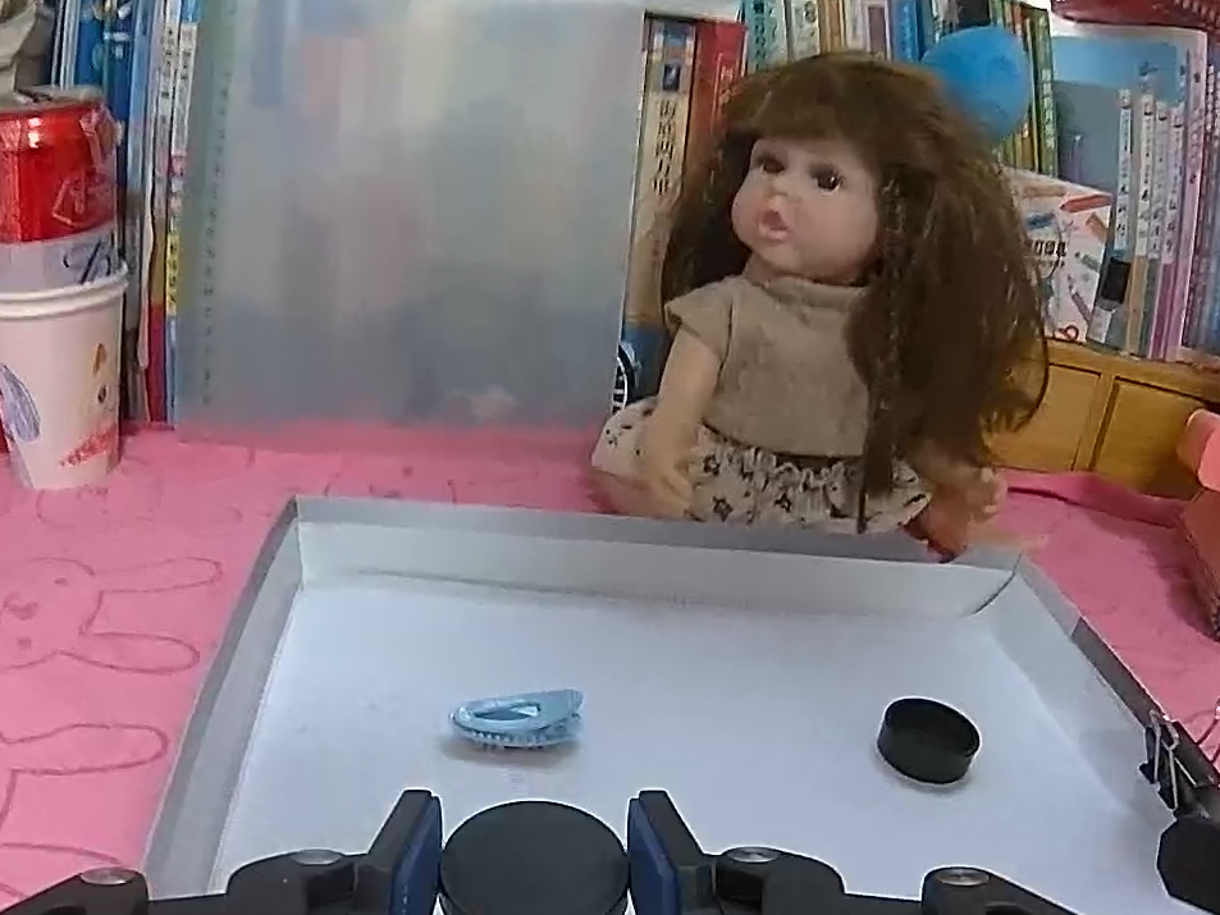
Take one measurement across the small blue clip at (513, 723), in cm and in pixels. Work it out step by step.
Physical span ≈ 3.7 cm
Opposite edges: (455, 729), (581, 716)
Span in pixels = sqrt((581 - 455)^2 + (729 - 716)^2) = 127 px
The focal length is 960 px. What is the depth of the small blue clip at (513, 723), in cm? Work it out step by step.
Depth = focal length * physical span / span in pixels = 960 * 3.7 / 127 = 28.0 cm
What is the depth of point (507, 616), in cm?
34.6
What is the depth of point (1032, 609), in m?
0.355
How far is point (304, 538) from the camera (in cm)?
35.1
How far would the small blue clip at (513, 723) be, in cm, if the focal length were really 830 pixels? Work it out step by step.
Depth = focal length * physical span / span in pixels = 830 * 3.7 / 127 = 24.2 cm
